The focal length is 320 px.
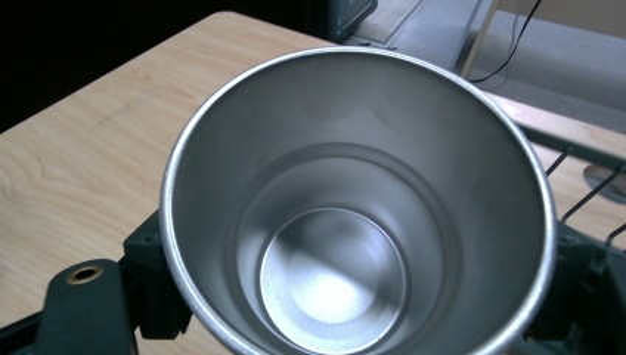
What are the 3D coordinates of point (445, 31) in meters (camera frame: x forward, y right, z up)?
(1.821, 0.757, 0.828)

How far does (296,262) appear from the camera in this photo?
10.3cm

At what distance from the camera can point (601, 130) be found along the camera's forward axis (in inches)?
13.58

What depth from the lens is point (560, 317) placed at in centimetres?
6.8

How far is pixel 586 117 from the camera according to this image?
137.7 centimetres

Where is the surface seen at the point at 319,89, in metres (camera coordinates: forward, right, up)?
(0.076, 0.002, 0.021)

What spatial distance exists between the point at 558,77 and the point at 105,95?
6.268 ft

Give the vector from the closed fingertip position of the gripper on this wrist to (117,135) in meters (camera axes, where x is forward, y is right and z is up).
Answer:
(0.220, -0.212, 0.050)

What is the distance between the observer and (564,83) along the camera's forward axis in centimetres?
152.4

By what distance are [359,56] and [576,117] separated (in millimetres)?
1742

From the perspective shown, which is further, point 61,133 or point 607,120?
point 607,120

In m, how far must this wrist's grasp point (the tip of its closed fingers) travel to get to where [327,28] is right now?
1.430

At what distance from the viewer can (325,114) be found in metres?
0.081

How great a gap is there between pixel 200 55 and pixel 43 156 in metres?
0.216

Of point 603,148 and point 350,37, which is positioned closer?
point 603,148

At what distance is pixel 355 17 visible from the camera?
168.7 centimetres

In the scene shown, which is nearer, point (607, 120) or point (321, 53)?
point (321, 53)

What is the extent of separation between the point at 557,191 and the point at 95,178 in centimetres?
42.8

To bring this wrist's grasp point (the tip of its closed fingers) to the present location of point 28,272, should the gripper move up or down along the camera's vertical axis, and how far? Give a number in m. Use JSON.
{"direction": "down", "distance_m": 0.065}

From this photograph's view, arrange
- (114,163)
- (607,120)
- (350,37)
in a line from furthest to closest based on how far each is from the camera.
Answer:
(350,37) → (607,120) → (114,163)

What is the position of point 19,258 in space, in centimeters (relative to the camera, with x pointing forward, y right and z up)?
(24.6, -22.6, -6.3)

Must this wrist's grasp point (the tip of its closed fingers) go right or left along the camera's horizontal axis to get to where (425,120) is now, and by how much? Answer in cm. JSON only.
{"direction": "right", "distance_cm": 1.8}

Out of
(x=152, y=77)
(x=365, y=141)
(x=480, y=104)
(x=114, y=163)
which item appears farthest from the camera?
(x=152, y=77)

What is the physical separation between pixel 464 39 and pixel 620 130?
2.515 ft

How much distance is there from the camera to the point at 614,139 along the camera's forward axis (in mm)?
337

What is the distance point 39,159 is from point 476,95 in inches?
15.25

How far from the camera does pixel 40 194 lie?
28.4 cm
